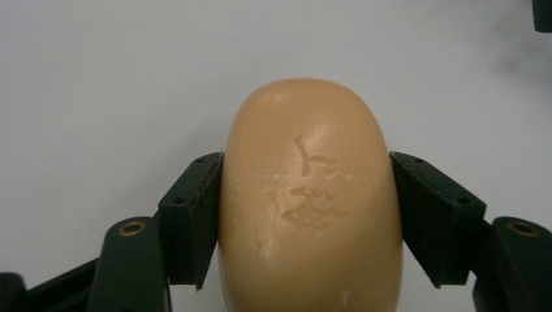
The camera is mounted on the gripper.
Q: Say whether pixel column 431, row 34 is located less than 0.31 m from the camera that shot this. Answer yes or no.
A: Yes
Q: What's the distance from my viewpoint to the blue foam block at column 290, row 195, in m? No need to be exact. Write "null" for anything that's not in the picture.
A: null
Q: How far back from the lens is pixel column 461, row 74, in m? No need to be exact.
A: 0.20 m
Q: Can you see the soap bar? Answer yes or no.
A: Yes
